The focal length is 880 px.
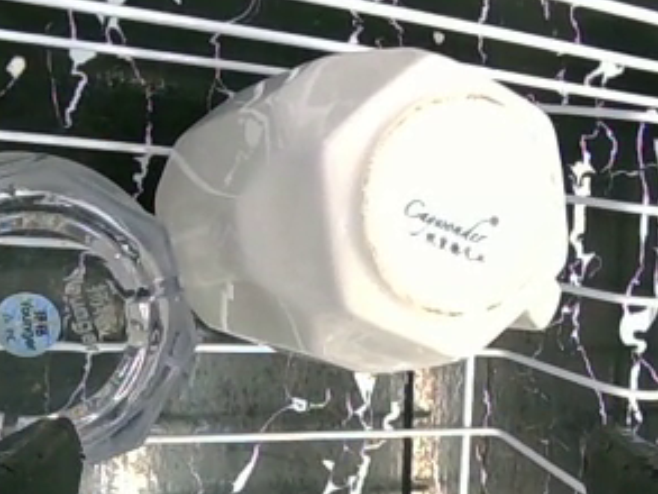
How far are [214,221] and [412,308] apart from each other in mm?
57

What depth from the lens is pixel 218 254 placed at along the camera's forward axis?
8.34 inches

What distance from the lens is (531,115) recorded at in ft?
0.628

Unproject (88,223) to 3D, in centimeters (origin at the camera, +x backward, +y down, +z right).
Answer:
(-18.0, -0.5, -4.9)

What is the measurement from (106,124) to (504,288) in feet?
0.521

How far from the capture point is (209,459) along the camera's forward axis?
0.300 metres

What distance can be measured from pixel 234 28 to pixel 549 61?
0.133 meters

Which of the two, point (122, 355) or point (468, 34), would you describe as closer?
point (122, 355)

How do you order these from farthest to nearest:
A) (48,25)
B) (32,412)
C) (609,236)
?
1. (609,236)
2. (48,25)
3. (32,412)

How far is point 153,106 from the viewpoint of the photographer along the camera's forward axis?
29.9cm

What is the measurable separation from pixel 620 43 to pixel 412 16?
0.382 ft

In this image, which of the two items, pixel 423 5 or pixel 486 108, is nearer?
pixel 486 108

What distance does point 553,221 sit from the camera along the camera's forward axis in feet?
0.633

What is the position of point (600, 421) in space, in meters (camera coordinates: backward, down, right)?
(-0.366, 0.074, 0.116)

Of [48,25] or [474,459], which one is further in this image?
[474,459]

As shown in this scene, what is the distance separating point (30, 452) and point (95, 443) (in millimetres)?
57

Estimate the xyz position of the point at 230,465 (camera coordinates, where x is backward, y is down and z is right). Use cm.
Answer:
(-30.3, 7.7, -3.5)

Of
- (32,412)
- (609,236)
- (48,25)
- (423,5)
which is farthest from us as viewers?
(609,236)

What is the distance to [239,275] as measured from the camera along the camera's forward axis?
0.206 metres

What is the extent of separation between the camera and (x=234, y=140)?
21.6 cm

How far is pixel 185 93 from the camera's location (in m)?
0.303

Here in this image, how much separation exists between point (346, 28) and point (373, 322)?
17.5 centimetres

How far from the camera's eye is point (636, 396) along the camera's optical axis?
370 mm
